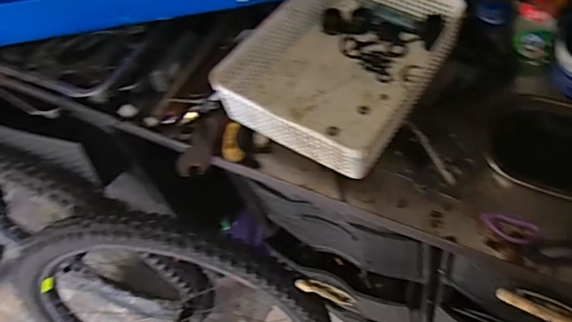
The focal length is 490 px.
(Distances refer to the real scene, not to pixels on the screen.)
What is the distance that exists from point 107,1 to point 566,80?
2.151 ft

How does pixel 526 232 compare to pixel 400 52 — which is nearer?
pixel 526 232

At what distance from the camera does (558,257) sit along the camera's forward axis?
22.14 inches

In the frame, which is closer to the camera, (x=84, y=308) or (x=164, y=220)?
(x=164, y=220)

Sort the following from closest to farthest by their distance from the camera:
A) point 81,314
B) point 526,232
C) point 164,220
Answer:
point 526,232
point 164,220
point 81,314

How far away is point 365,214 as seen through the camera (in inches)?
26.38

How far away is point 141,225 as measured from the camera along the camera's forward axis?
944 mm

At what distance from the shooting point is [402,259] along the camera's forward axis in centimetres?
76.6

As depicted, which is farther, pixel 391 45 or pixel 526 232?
pixel 391 45

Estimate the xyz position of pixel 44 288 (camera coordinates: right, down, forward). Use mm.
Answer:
(-494, 264, 1157)

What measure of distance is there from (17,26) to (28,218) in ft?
3.43

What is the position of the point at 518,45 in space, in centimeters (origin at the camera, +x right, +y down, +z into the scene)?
(34.8, -17.3, 68.2)

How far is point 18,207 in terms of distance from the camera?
1629 millimetres

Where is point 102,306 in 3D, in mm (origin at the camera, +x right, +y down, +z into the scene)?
(-502, 410, 1537)

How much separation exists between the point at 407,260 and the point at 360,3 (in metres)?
0.43

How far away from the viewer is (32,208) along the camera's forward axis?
1648 mm

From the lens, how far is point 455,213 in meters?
0.62

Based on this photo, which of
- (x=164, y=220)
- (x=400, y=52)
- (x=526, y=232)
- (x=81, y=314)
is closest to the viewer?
(x=526, y=232)

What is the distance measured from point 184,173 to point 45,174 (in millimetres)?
436

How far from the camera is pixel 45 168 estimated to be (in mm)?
1050

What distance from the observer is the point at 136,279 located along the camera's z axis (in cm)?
154.4

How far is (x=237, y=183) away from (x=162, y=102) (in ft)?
0.69

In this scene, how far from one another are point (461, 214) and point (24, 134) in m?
0.90
